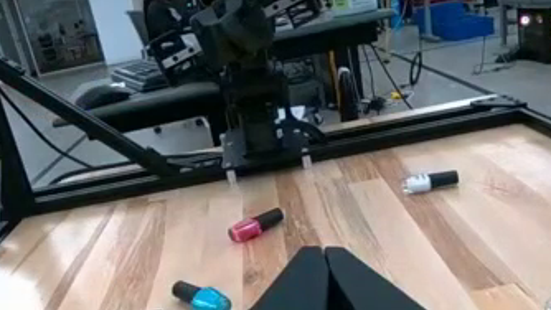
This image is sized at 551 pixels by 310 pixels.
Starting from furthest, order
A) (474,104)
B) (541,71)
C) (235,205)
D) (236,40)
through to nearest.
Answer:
(541,71)
(474,104)
(235,205)
(236,40)

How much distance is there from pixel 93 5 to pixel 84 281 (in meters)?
4.690

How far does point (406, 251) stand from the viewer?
48.7 centimetres

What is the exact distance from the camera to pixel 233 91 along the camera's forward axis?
0.724 metres

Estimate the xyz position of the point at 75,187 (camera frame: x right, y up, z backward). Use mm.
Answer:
(-306, -49, -813)

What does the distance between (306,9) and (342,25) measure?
61.4cm

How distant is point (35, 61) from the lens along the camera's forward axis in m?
4.747

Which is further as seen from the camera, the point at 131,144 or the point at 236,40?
the point at 131,144

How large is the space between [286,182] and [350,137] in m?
0.150

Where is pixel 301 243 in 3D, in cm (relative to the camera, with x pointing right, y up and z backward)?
(2.6, -8.9, -53.9)

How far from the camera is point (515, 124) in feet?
2.552

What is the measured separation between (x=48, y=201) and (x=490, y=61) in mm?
4501

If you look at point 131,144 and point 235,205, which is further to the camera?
point 131,144

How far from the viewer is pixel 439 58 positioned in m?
4.872

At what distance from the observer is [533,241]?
464 mm

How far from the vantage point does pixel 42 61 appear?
4.765m

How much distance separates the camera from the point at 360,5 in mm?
1141

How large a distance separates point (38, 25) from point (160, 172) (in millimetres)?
4525

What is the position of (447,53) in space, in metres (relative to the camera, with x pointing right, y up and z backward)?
(1.601, 0.940, -5.014)

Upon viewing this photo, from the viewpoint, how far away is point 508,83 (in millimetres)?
3886

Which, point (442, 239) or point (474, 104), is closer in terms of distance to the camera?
point (442, 239)

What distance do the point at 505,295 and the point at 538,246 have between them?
82 mm

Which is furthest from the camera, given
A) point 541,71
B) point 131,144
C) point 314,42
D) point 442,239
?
point 541,71
